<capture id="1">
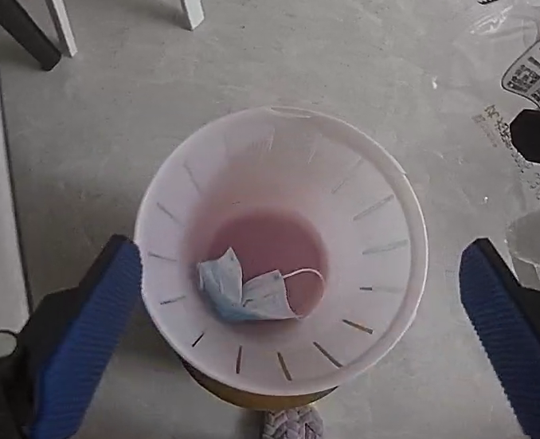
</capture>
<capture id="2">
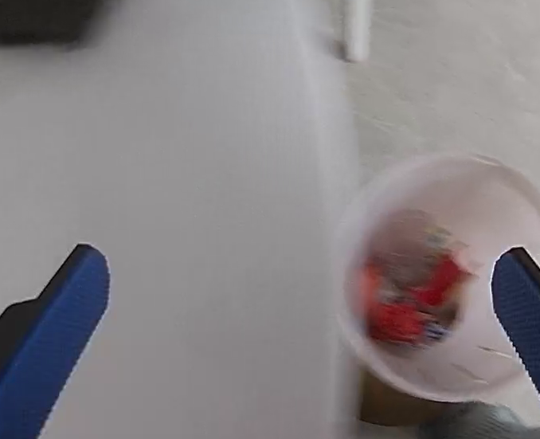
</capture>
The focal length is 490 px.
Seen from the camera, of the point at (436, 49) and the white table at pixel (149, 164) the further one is the point at (436, 49).
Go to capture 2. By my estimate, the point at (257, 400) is 23.2 centimeters from the camera.
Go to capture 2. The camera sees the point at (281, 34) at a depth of 26.2 centimeters.
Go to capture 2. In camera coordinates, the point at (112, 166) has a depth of 25.3 centimeters.
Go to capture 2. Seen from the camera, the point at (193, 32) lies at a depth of 26.4 centimeters.
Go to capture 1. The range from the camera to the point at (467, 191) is 100.9 centimeters.
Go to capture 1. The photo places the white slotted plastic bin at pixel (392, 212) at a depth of 47.1 centimeters.
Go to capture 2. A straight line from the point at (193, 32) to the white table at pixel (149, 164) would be 8.1 centimeters long.
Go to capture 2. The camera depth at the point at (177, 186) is 25.0 centimeters.
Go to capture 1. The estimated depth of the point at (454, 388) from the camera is 94.9 centimeters.
